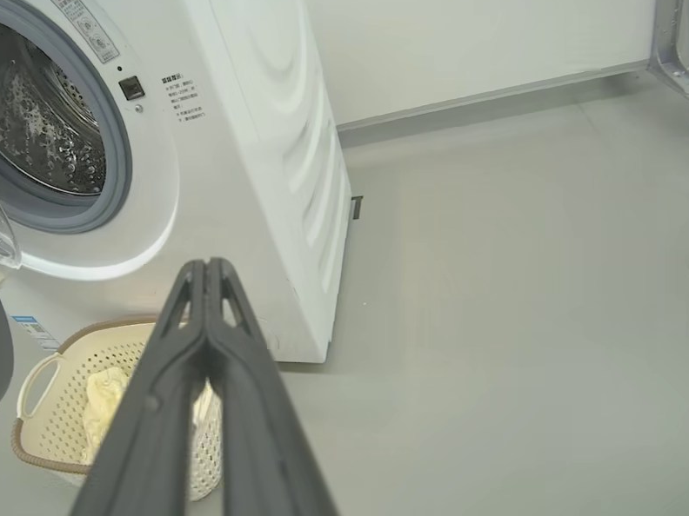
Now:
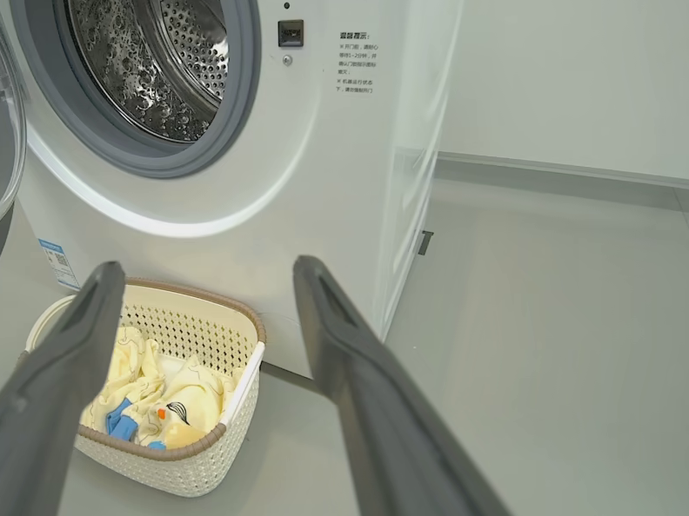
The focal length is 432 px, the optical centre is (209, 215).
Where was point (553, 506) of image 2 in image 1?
[507, 403]
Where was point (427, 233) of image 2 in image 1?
[357, 198]
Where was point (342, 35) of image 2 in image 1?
[163, 80]
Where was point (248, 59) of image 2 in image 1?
[110, 116]
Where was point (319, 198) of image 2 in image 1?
[209, 207]
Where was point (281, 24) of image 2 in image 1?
[121, 83]
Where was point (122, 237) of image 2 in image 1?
[81, 291]
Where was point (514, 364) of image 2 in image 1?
[454, 289]
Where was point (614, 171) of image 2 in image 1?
[506, 89]
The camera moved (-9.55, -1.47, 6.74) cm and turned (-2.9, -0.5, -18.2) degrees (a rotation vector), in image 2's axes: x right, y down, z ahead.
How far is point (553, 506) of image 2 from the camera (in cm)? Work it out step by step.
Same point in image 1: (507, 403)
Lens distortion: too large to triangulate
Depth by eye ~ 44.5 cm
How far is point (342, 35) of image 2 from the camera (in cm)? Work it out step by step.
Same point in image 1: (163, 80)
Lens distortion: small
With the camera's turn undone = (163, 80) rotated by (2.9, 0.5, 18.2) degrees = (215, 49)
Disparity in x = 215 - 342 = -127 px
Pixels from centre = 215 - 209 = 6 px
Depth = (focal length * move right - pixels from centre * move ahead) / disparity = (432 * (-9.55) - 6 * 6.74) / (-127) = (-4125.6 - 40.44) / (-127) = -4166.04 / (-127) = 32.8 cm
